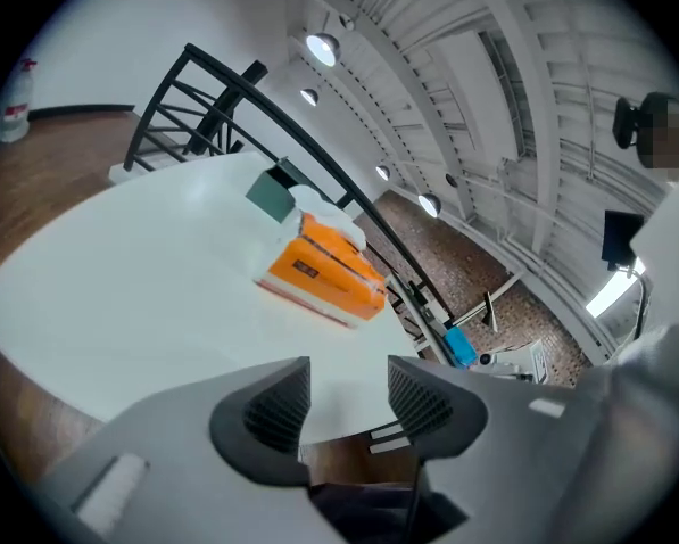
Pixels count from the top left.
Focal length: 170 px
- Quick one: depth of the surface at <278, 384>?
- 0.2 feet
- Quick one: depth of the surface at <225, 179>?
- 0.8 feet
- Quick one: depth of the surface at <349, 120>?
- 13.2 feet
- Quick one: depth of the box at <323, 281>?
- 0.5 feet
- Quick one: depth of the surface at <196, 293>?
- 0.4 feet
